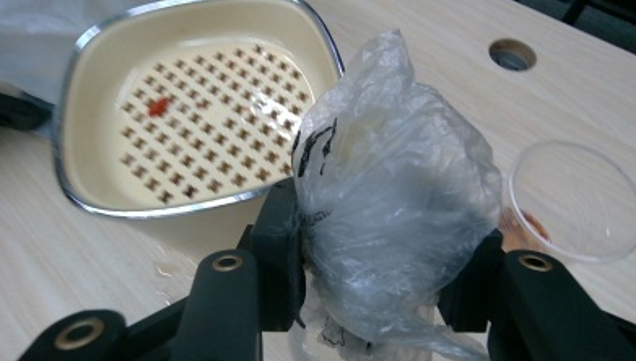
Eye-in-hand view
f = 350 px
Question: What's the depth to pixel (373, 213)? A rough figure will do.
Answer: It's about 8cm away.

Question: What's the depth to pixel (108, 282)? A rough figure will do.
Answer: It's about 26cm away.

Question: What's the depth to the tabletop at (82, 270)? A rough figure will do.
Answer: It's about 27cm away.

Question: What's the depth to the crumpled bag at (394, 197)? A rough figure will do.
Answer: It's about 8cm away.

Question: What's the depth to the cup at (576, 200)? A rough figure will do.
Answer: It's about 29cm away.

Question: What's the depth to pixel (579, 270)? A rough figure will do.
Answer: It's about 26cm away.

